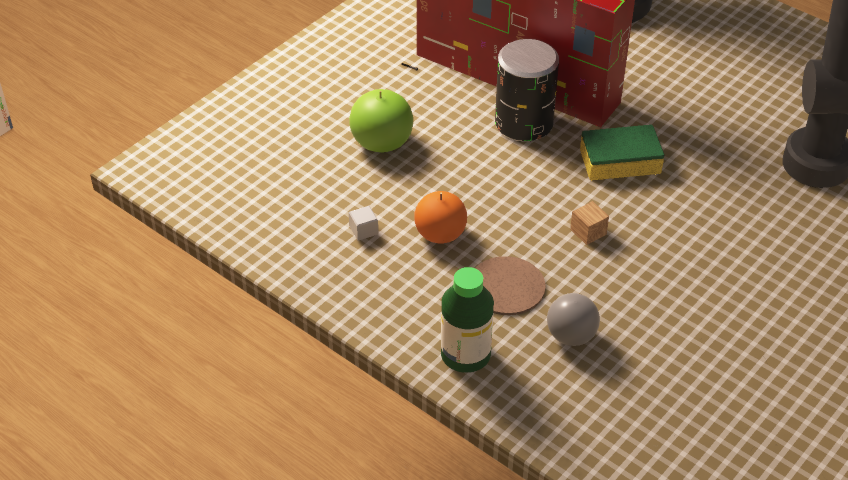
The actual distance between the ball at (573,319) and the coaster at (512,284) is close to 0.1 meters.
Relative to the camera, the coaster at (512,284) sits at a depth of 1.5 meters.
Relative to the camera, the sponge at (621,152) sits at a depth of 1.6 meters.
